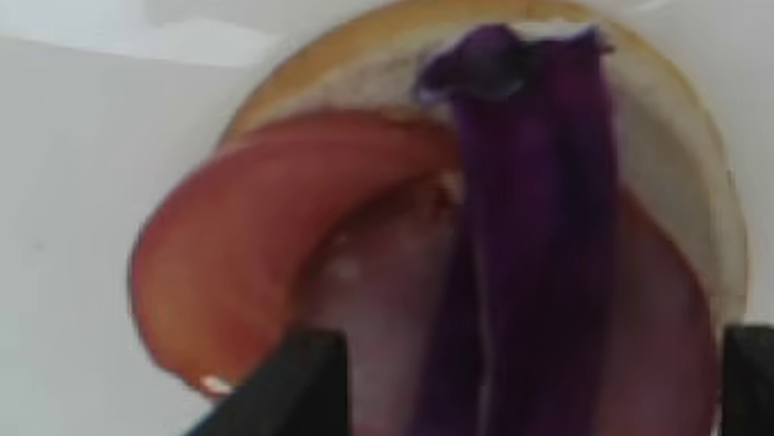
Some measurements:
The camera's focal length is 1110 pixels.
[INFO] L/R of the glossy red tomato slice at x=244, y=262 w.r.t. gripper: Left
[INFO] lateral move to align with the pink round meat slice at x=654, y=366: 17 mm to the right
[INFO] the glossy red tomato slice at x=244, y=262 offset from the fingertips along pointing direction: 43 mm
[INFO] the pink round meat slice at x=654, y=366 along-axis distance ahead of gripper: 34 mm
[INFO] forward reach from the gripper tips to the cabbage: 21 mm
